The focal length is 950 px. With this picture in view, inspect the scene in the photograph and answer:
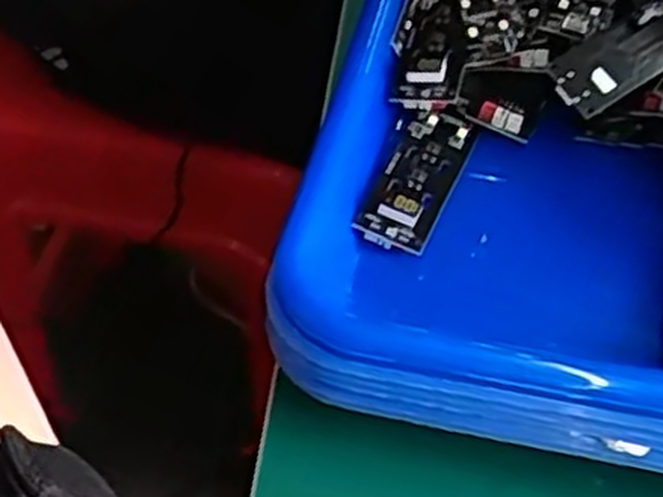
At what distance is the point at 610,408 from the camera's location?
251 mm

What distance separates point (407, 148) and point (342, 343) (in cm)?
9.4

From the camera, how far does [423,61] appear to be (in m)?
0.330

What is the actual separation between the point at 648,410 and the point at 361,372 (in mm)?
76

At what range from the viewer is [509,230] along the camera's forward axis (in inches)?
12.19

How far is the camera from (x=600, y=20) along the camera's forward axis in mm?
332

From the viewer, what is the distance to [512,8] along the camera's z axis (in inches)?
13.40

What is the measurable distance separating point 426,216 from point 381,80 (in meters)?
0.059

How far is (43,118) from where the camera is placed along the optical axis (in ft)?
2.122

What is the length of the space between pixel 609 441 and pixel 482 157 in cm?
11.3

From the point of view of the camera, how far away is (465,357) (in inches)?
10.00

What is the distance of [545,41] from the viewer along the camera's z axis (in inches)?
13.26

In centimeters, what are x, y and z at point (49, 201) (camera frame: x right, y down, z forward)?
(-20.9, -3.5, 70.4)

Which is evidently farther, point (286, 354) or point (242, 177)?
point (242, 177)

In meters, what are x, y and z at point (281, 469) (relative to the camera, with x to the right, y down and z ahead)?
(-0.015, 0.067, 0.287)

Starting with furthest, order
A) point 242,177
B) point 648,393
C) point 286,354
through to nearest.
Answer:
point 242,177, point 286,354, point 648,393

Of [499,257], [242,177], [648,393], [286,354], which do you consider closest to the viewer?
[648,393]

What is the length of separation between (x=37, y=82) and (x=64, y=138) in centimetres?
4.3

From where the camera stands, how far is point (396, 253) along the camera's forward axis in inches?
11.95

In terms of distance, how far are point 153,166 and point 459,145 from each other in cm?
34.9

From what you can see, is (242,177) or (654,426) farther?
(242,177)

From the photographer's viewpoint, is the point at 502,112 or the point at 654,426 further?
the point at 502,112

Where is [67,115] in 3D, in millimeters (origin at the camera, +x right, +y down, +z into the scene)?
(-178, -89, 639)
